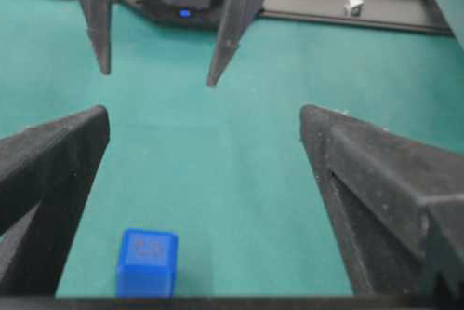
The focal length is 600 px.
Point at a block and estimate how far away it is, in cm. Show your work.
Position in the image: (148, 262)
Edges: (117, 262), (176, 265)
Span in pixels = √((176 − 117)² + (265 − 262)²) = 59 px
Actual span ≈ 3.9 cm
Distance = focal length × actual span / span in pixels = 600 × 3.9 / 59 = 39.7 cm
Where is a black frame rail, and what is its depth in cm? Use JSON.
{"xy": [366, 13], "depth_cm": 81.9}
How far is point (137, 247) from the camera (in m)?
0.414
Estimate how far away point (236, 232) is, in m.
0.494
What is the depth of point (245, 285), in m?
0.452
